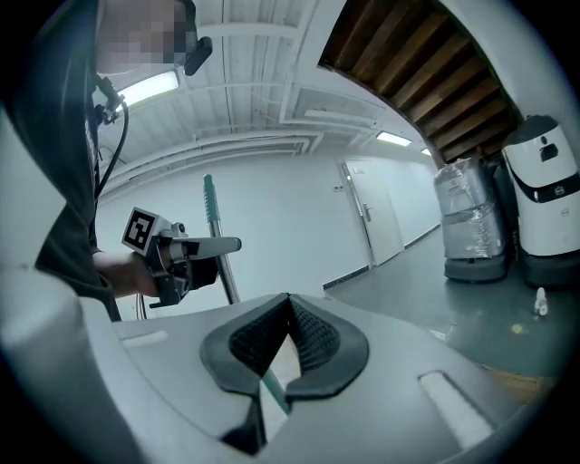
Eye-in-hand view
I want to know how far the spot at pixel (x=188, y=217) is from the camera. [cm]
It's about 157.2 cm away.
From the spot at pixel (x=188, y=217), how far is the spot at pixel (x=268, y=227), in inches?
Best guess: 43.7 in.
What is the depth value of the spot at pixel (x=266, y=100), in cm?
It's 131.0 cm away.
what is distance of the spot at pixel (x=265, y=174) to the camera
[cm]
The camera is 195.1 cm from the spot at pixel (x=265, y=174).
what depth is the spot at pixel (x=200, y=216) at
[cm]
Approximately 161.8 cm.
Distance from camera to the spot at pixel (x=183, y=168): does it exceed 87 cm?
yes
